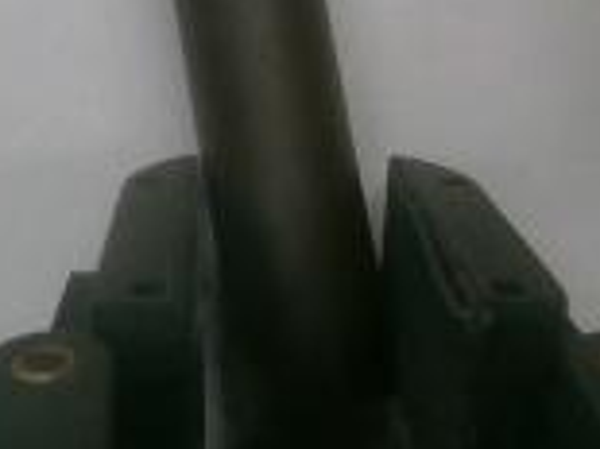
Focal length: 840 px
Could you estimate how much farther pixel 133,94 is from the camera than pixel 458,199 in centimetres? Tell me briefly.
2.3 cm more distance.
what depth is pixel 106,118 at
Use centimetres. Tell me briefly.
It's about 11.0 cm away.
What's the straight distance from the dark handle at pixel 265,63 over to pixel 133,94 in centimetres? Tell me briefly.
Estimated: 3.2 cm.
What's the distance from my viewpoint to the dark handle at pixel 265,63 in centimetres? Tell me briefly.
Maybe 8.5 cm.
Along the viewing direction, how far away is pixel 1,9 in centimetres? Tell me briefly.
It's about 10.9 cm away.
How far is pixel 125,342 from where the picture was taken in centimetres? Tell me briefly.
It's 7.0 cm away.
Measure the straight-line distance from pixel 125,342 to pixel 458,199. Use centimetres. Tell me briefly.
They're about 3.7 cm apart.
